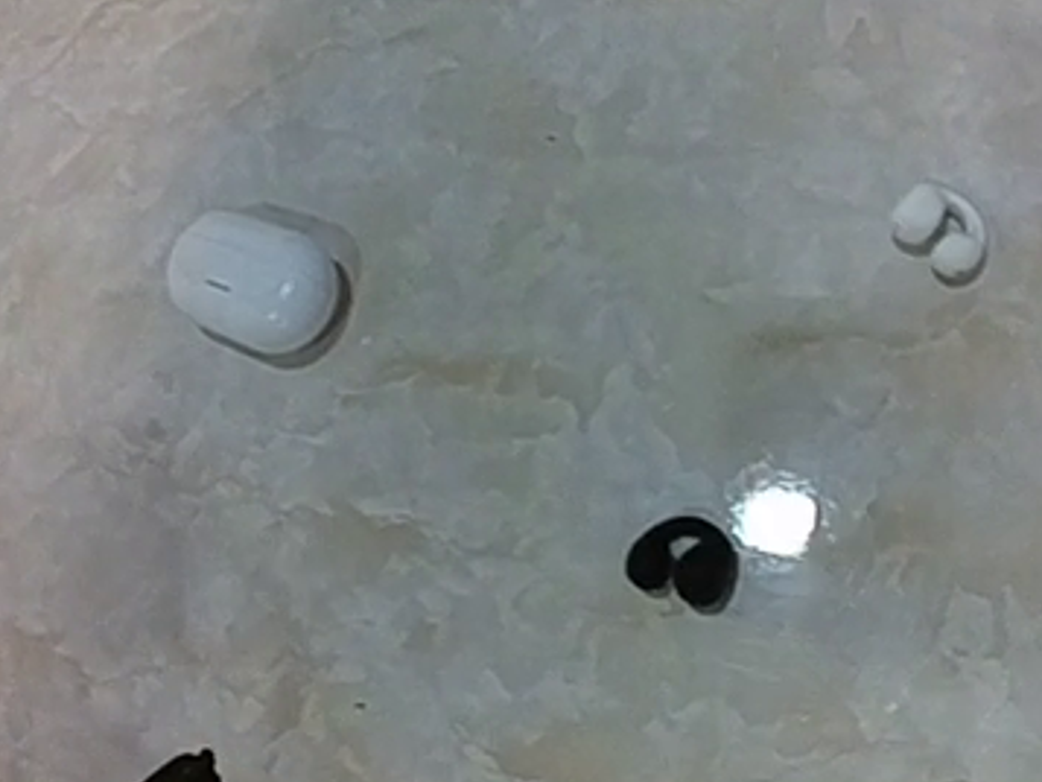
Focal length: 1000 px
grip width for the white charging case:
40 mm
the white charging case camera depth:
294 mm
